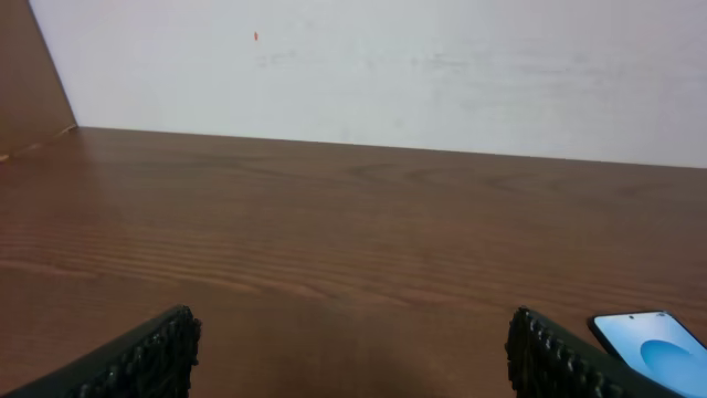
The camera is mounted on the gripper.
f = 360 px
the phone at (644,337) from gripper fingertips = 31.0 cm.
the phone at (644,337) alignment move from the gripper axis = Right by 23.2 cm, down by 15.3 cm.
